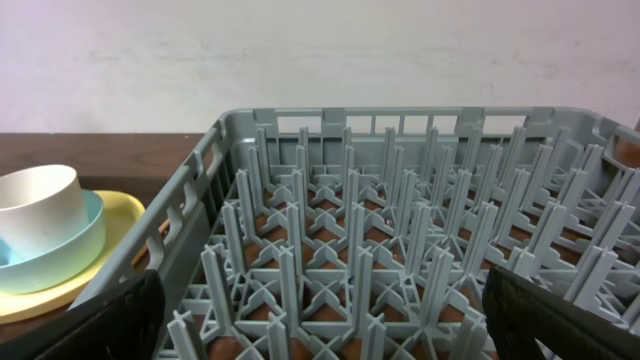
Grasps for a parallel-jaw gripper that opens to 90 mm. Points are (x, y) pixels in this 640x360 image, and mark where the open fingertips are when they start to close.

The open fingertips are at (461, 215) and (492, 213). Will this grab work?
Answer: No

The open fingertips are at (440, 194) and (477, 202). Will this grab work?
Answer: Yes

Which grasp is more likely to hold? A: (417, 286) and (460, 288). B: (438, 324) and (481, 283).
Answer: A

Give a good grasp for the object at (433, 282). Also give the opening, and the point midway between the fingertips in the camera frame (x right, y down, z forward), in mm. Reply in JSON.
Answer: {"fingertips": [[412, 302], [457, 267]], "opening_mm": 53, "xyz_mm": [86, 77, 234]}

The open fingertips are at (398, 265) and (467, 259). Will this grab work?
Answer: No

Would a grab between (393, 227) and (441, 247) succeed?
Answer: Yes

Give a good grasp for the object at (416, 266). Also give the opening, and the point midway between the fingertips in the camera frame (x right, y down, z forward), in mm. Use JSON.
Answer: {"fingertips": [[397, 231], [438, 243]], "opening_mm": 36, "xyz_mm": [89, 52, 285]}

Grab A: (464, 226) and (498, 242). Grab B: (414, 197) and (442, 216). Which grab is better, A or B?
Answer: A

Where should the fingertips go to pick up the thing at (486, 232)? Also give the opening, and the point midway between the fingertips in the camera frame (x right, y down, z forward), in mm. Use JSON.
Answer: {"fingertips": [[466, 222], [494, 247]], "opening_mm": 34, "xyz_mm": [138, 47, 275]}

